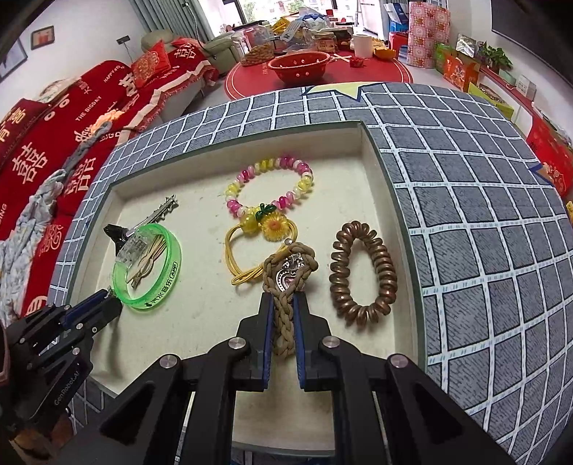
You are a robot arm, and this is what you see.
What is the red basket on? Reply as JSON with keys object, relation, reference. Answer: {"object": "red basket", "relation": "on", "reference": "red round surface"}
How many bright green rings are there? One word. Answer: One
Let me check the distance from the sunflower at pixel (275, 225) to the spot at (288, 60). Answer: About 67.8 centimeters.
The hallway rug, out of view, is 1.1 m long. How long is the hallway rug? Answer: 1.1 m long
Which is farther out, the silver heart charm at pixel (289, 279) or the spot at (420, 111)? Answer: The spot at (420, 111) is further.
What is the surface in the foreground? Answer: It is a table with a grey and white checked cover.
